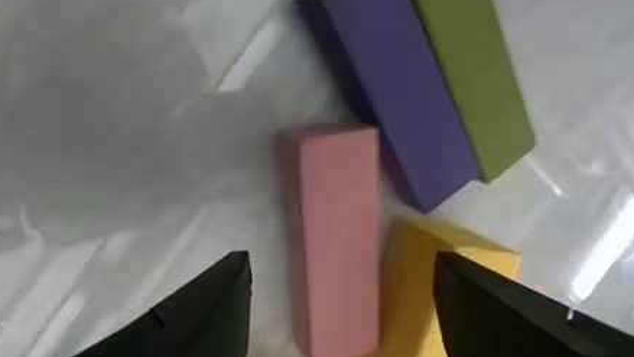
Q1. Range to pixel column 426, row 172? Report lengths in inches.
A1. 5.9

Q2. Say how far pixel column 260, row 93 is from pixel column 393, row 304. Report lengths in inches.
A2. 3.2

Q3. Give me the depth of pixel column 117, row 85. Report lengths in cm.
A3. 11.6

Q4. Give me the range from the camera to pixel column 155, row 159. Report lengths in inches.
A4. 4.9

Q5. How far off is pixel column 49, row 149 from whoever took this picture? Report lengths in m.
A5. 0.113

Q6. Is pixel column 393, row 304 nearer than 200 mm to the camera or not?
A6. Yep

